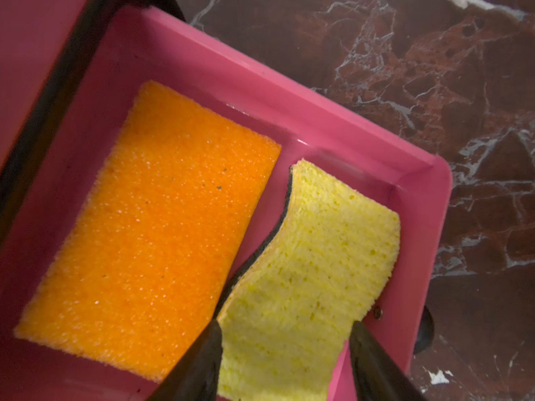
Depth reading at the yellow sponge at <311, 286>?
113 mm.
how wide the orange sponge at <120, 306> is?
70 mm.
I'd like the distance from the camera to the orange sponge at <120, 306>.
100 mm.
